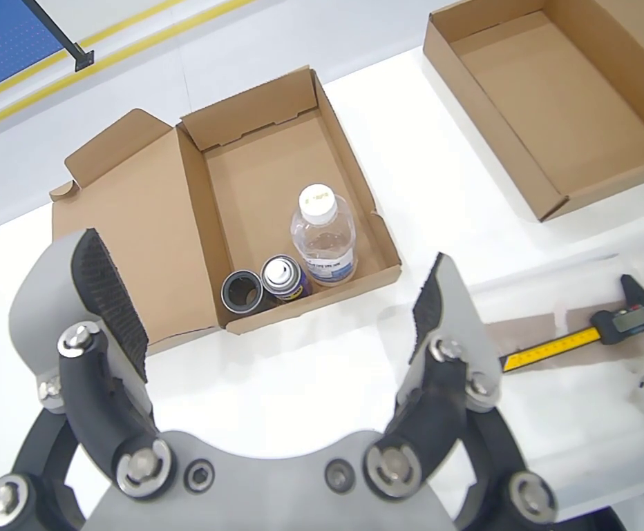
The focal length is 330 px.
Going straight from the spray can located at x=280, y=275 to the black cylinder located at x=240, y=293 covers 7 centimetres.
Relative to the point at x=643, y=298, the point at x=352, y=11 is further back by 126 centimetres.
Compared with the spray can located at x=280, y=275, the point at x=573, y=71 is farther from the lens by 15 centimetres.
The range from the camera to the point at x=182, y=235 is 41 centimetres.
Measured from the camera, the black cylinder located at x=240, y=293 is 38 centimetres away.
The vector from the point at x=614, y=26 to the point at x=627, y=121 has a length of 13 centimetres.
